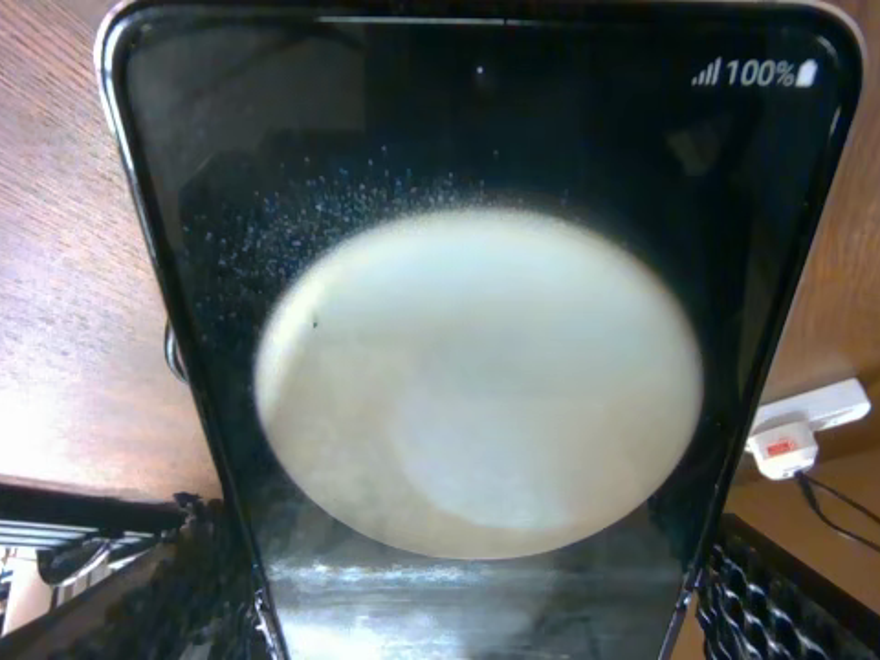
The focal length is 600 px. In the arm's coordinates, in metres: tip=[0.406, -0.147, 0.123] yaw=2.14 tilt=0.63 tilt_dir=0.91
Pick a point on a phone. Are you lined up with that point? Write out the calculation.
Phone: pixel (642, 120)
Where the gripper would land, going straight down: (480, 541)
Error right in the image ≈ 0.023 m
Error up in the image ≈ 0.056 m
Image right, in the arm's axes = (cos(yaw), sin(yaw)) = (cos(2.14), sin(2.14)) = (-0.539, 0.842)
Image up, in the arm's axes = (-sin(yaw), cos(yaw)) = (-0.842, -0.539)
Move = error right · image right + error up · image up = 0.023 · (-0.539, 0.842) + 0.056 · (-0.842, -0.539) = (-0.060, -0.011) m
Target = tip + move = (0.406, -0.147) + (-0.060, -0.011) = (0.346, -0.158) m
Length of the move = √((-0.060)² + (-0.011)²) = 0.061 m
Lined up (within 0.02 m)? 0.061 ≥ 0.02, so no
